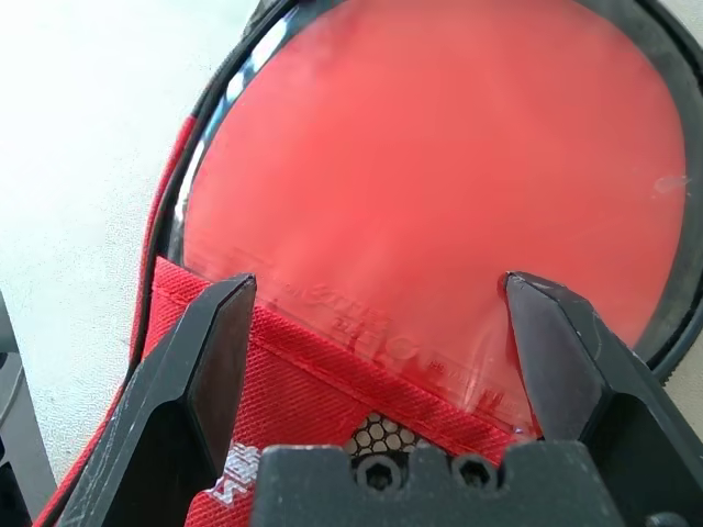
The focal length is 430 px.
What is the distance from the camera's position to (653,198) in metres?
0.13

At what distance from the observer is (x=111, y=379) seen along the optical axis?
0.14 metres

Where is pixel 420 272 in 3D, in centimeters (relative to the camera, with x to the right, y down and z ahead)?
(2.3, 0.3, 13.0)

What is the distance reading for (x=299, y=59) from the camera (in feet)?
0.51

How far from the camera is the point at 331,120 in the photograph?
5.84 inches

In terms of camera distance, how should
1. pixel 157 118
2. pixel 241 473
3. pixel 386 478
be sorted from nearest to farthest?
pixel 386 478
pixel 241 473
pixel 157 118

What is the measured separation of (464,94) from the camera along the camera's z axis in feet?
0.48

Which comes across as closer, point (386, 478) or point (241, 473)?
point (386, 478)

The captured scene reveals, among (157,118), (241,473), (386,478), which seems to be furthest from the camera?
(157,118)

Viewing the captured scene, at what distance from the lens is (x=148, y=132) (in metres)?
0.17

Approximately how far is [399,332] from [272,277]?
42 mm

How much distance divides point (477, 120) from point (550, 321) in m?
0.08

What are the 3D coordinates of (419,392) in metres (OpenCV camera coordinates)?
(0.020, 0.036, 0.119)

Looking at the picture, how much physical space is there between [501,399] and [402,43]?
12.3 cm

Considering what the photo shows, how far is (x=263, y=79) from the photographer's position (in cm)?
15.3

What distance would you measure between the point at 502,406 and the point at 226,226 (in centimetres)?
9.9

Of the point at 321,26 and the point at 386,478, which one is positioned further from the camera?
the point at 321,26

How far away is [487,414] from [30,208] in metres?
0.18

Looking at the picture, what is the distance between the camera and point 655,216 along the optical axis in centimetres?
12.8

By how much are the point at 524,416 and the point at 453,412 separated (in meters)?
0.02

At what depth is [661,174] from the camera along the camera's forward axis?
0.434ft

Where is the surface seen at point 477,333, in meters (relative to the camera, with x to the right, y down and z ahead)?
(0.038, 0.020, 0.125)
